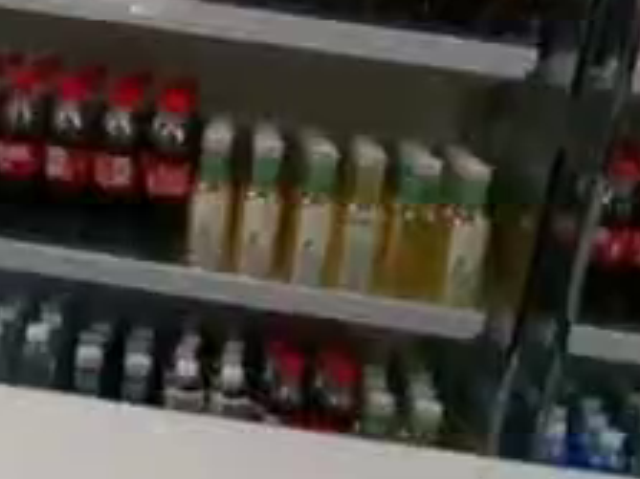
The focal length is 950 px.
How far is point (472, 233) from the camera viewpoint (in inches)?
54.51

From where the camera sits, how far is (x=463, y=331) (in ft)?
4.564

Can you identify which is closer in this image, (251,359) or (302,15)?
(302,15)

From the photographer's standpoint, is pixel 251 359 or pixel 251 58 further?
pixel 251 58

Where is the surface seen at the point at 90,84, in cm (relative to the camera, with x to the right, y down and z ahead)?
(-33.1, -22.2, 136.0)

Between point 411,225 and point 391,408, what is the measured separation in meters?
0.270

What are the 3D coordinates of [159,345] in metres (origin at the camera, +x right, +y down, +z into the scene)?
(-0.258, 0.169, 1.495)

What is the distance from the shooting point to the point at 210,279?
132.8 cm

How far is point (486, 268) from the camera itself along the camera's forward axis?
4.611ft

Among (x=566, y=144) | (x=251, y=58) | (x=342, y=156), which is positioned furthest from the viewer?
(x=251, y=58)

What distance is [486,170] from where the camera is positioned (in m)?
1.372

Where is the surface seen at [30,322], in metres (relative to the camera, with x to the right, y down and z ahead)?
(-0.453, 0.129, 1.437)

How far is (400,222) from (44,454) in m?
0.902

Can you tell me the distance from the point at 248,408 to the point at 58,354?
304 millimetres

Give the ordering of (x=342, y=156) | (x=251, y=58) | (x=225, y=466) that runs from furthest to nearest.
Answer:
(x=251, y=58), (x=342, y=156), (x=225, y=466)

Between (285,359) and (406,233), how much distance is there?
0.819 ft

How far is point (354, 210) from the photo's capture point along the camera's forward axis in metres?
1.365

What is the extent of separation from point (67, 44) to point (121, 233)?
0.432 m

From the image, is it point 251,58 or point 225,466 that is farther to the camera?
point 251,58

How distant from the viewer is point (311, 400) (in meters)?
1.409

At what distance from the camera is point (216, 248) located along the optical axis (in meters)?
1.358

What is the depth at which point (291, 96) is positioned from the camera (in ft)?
5.515

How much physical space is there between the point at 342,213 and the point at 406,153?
0.132 m
